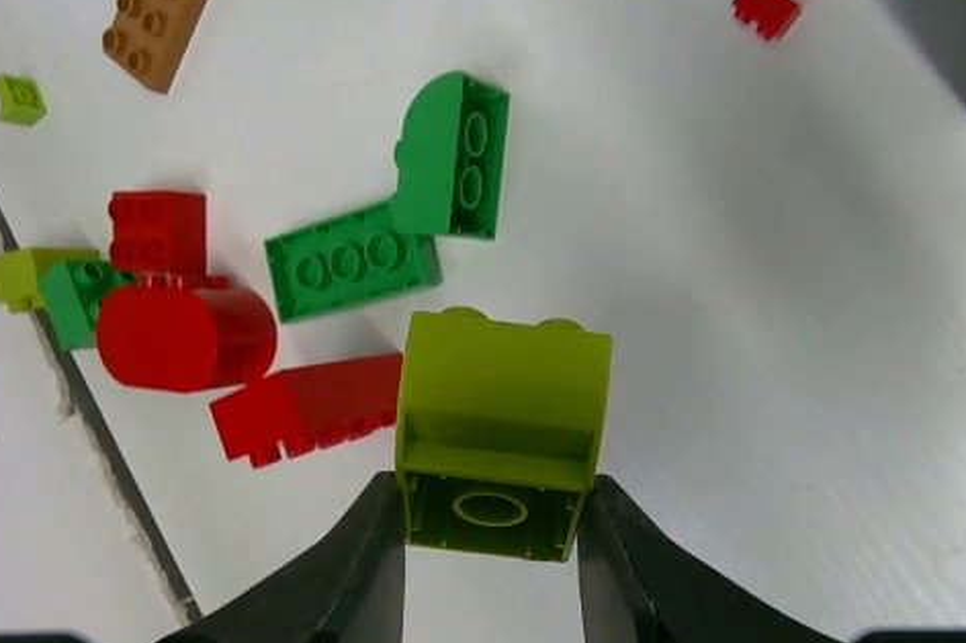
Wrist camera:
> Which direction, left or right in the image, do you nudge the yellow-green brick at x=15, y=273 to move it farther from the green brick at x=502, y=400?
left
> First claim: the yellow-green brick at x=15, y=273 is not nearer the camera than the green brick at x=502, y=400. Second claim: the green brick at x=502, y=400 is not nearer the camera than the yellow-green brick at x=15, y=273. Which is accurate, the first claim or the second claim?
the first claim
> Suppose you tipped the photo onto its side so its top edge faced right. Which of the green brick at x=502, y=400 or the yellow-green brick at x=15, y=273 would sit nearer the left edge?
the green brick
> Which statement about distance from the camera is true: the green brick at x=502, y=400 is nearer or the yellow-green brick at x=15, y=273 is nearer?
the green brick is nearer
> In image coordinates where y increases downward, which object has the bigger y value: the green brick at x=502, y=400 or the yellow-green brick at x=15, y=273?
the green brick
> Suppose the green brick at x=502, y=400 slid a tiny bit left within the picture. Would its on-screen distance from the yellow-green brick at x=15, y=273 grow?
no
